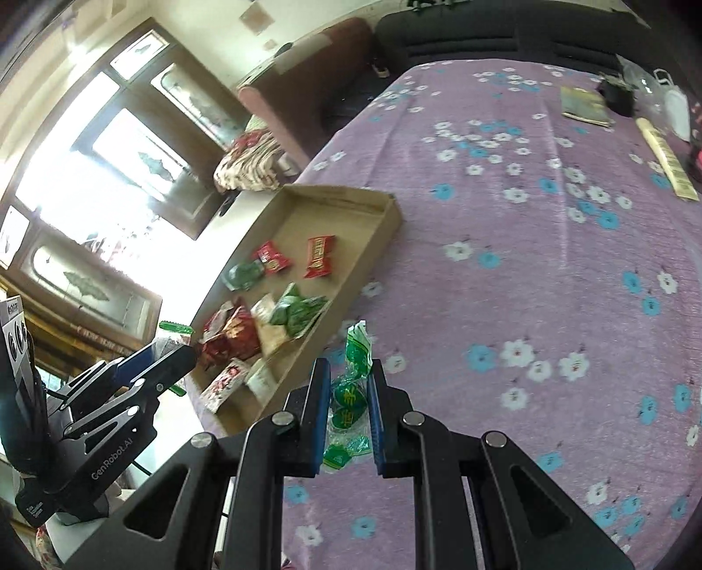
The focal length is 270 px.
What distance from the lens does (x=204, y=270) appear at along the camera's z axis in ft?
7.103

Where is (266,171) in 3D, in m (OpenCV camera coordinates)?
(-0.543, -0.836, 1.604)

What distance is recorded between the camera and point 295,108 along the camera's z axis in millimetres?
1093

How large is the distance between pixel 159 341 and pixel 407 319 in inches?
8.23

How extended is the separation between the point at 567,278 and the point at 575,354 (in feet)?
0.214

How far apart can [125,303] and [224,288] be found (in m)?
2.730

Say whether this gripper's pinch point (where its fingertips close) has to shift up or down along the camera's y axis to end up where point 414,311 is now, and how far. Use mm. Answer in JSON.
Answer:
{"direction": "up", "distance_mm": 23}

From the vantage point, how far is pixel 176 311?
2.159 m

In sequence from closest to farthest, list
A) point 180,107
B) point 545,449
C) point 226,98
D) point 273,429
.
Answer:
point 273,429 < point 545,449 < point 180,107 < point 226,98

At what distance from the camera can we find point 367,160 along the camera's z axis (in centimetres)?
36.8

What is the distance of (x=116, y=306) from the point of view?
6.493 feet

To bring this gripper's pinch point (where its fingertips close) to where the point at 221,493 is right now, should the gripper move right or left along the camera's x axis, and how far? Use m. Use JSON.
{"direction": "left", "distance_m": 0.037}

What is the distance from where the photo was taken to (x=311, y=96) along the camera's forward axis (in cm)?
110.9

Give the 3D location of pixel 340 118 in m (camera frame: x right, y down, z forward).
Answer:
(-0.038, -0.898, 1.145)

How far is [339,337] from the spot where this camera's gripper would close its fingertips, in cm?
13.4

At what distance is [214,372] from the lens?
0.324 metres

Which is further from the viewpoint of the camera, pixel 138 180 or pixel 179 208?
pixel 179 208

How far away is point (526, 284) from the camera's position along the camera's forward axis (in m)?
0.191

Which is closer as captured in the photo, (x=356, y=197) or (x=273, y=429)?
(x=273, y=429)

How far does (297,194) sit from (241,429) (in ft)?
1.064

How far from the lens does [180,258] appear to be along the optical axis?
2686 millimetres

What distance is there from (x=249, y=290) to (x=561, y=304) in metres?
0.364

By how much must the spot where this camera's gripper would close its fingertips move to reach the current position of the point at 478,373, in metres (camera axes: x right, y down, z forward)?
(0.099, 0.022, 0.056)

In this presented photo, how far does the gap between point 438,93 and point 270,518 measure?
0.584 metres

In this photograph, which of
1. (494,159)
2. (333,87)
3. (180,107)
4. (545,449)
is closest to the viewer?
(545,449)

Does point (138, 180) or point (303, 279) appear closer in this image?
point (303, 279)

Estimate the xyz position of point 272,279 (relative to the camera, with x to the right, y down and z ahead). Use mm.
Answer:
(-99, -23, 346)
